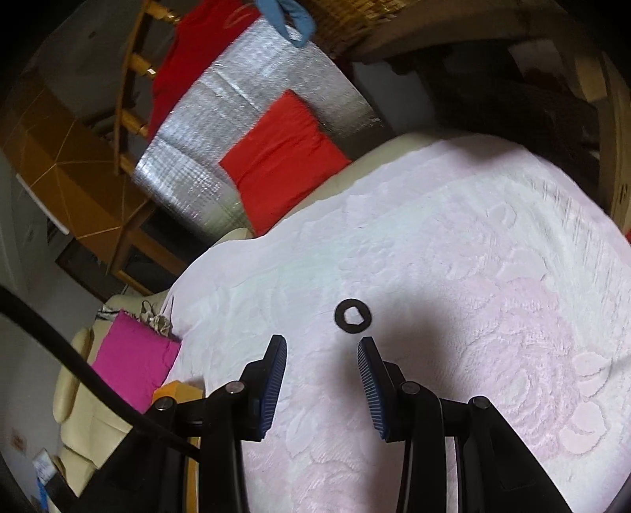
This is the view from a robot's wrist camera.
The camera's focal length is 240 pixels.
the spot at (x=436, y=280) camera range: 23.7 centimeters
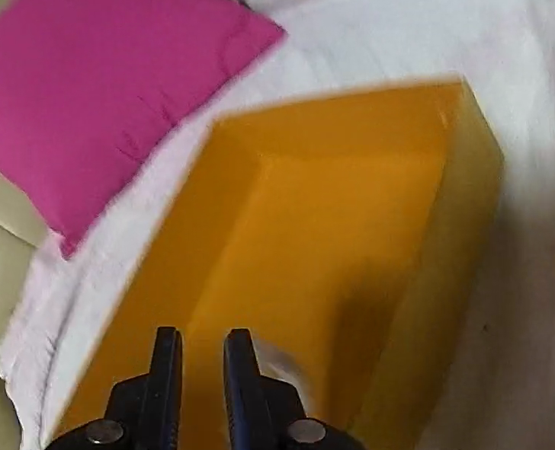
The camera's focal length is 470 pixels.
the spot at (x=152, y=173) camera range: 52.4 centimeters
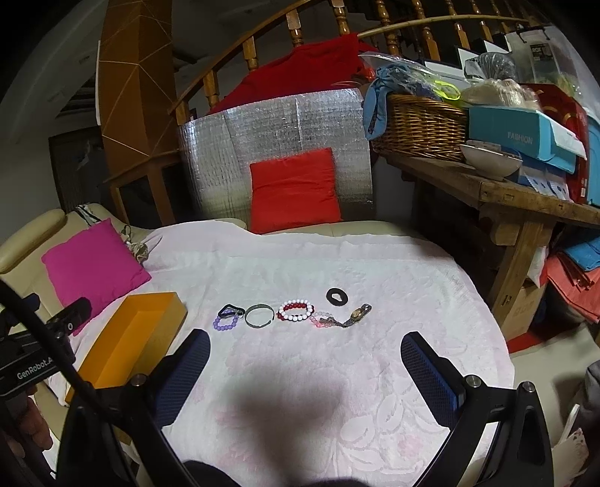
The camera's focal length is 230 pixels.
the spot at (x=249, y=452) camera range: 23.6 centimeters
